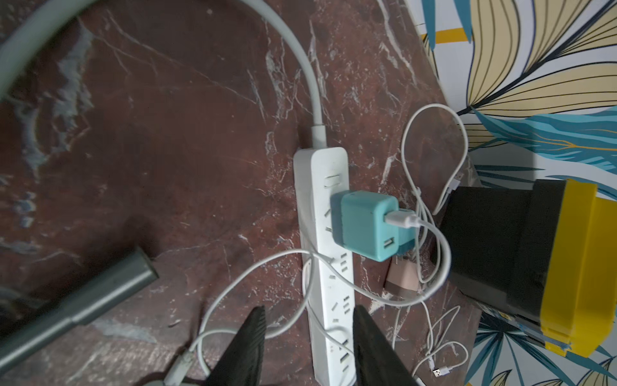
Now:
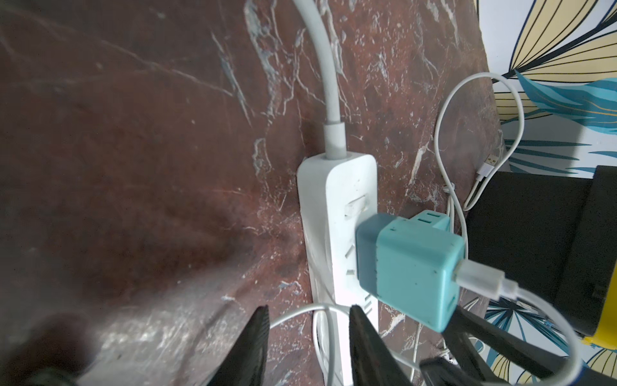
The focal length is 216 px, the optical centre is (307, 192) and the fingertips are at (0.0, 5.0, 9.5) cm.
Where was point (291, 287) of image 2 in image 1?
[286, 243]
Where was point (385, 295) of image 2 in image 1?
[348, 242]
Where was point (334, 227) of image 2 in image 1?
[316, 192]
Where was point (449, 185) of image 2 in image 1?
[413, 188]
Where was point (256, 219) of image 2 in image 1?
[264, 185]
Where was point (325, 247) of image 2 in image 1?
[311, 208]
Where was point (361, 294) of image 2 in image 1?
[338, 252]
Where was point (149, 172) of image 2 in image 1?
[205, 141]
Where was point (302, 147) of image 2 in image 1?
[297, 141]
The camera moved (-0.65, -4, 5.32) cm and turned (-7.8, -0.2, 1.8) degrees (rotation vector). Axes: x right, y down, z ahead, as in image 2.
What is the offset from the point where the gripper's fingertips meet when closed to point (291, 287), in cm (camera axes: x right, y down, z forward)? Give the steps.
In image 1: (286, 243)
Lens distortion: small
Corrected for the turn = (286, 243) rotated by (7.8, 0.2, -1.8) degrees = (288, 213)
Disparity in y = 213 − 287 = -74 px
Pixels from centre = 213 − 192 = 21 px
Depth = (focal length × move down − pixels from centre × move ahead) ÷ disparity = (216 × (-4) − 21 × 5.32) ÷ (-74) = (-864 − 111.72) ÷ (-74) = -975.72 ÷ (-74) = 13.2 cm
Right of the camera ≈ -1.0 cm
Down from the camera ≈ 5.5 cm
From the fingertips = (right, down, depth) − fingertips = (-1.0, 5.5, 13.2) − (0.0, 5.0, 9.5) = (-1.0, 0.5, 3.7) cm
Would the fingertips close on that exact spot? no
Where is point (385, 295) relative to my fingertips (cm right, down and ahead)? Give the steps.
In image 1: (348, 242)
Lens distortion: small
Corrected for the turn = (348, 242) rotated by (7.8, 0.2, -1.8) degrees = (349, 211)
Disparity in y = 211 − 295 = -84 px
Pixels from centre = 211 − 192 = 19 px
Depth = (focal length × move down − pixels from centre × move ahead) ÷ disparity = (216 × (-4) − 19 × 5.32) ÷ (-84) = (-864 − 101.08) ÷ (-84) = -965.08 ÷ (-84) = 11.5 cm
Right of the camera ≈ 4.2 cm
Down from the camera ≈ 5.2 cm
From the fingertips = (right, down, depth) − fingertips = (4.2, 5.2, 11.5) − (0.0, 5.0, 9.5) = (4.2, 0.2, 2.0) cm
Would the fingertips close on that exact spot? no
